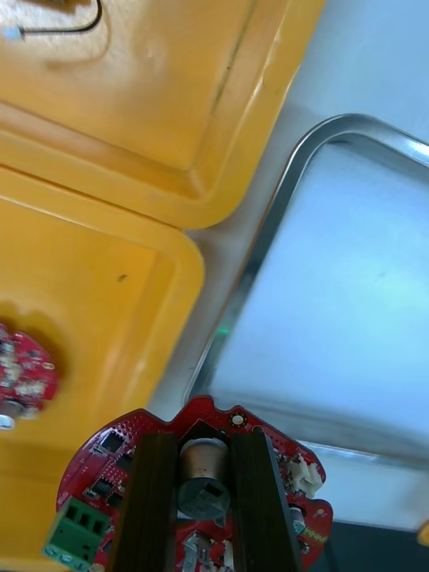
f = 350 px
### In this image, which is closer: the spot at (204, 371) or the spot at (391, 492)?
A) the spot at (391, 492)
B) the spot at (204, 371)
B

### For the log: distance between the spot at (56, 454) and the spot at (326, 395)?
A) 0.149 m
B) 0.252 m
B

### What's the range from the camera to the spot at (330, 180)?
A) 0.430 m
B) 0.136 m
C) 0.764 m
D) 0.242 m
D

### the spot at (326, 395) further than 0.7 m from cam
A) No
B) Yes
A

